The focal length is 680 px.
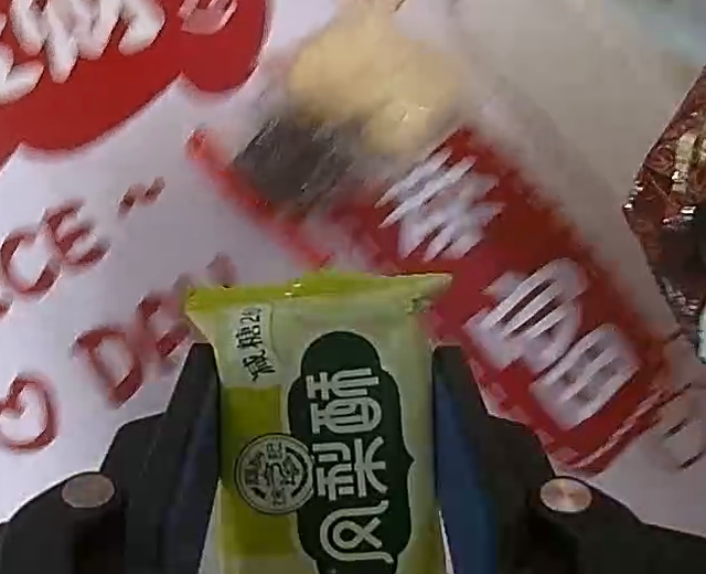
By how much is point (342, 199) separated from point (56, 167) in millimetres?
128

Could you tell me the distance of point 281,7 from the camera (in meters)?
0.33

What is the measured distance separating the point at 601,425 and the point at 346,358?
0.19 meters

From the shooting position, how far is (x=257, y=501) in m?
0.11

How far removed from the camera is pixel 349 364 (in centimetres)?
11.5

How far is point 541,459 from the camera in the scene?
0.10m

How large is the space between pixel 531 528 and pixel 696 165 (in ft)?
0.34

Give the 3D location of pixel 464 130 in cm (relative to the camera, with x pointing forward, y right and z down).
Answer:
(31.9, 5.5, -7.4)

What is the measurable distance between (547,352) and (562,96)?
11.7 cm

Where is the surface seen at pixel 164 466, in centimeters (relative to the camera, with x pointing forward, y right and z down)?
(9.0, -2.6, 2.6)

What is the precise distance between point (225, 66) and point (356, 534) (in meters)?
0.26

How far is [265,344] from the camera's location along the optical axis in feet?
0.39

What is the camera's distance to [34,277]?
256 millimetres

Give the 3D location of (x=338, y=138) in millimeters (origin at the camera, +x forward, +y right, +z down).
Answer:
(283, -6, -63)

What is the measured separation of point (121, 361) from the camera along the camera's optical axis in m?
0.25

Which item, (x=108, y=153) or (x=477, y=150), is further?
(x=477, y=150)

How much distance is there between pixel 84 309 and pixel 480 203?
17.8cm

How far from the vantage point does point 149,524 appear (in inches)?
3.13

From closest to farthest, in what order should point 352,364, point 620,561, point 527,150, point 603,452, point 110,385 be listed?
1. point 620,561
2. point 352,364
3. point 110,385
4. point 603,452
5. point 527,150

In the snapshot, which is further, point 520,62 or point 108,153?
point 520,62

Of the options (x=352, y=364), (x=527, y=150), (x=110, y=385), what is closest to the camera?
(x=352, y=364)

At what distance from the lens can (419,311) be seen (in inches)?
4.67

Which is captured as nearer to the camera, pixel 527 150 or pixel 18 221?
pixel 18 221
